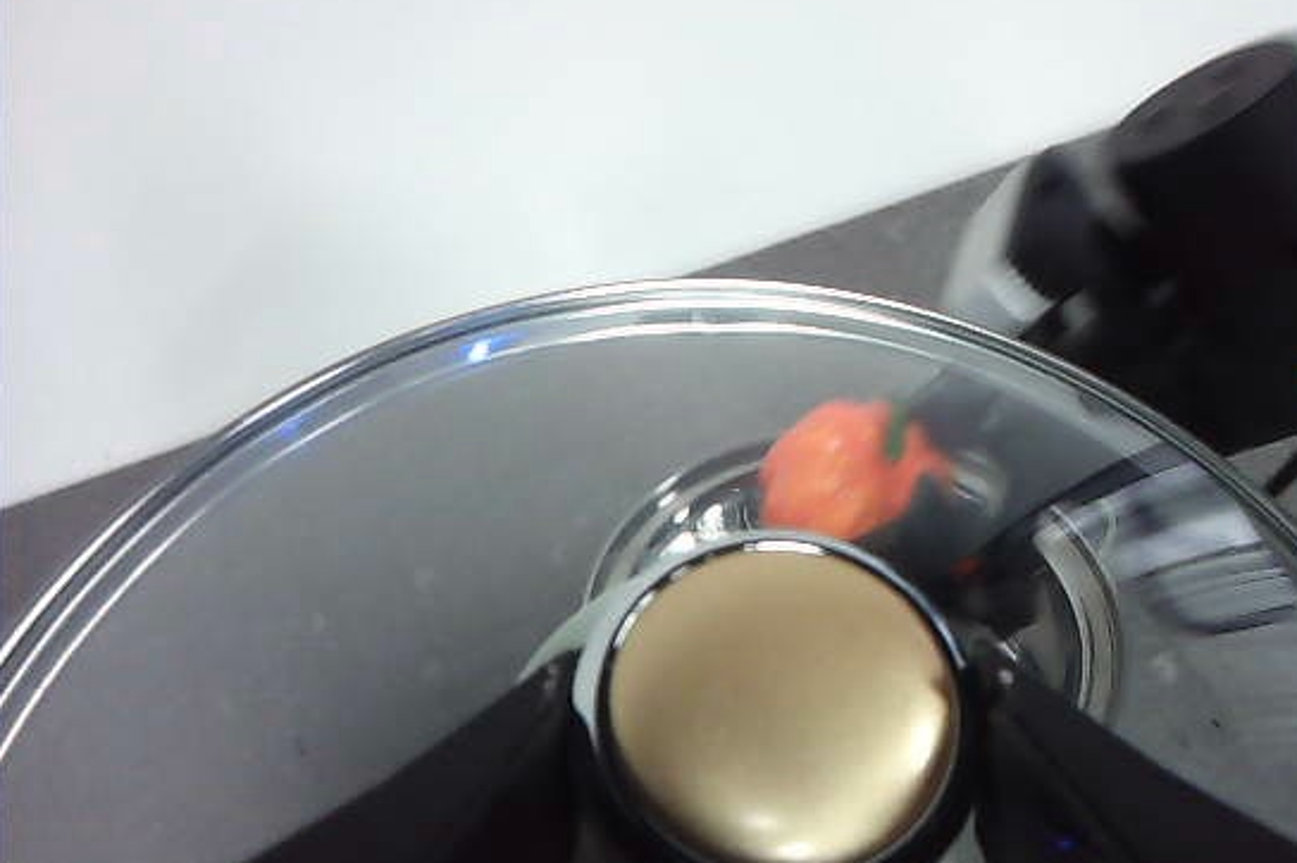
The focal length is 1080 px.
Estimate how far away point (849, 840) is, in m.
0.100
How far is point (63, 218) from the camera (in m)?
0.622
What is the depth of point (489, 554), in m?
0.204
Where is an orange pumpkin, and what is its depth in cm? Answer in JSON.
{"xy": [840, 477], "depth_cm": 21.6}
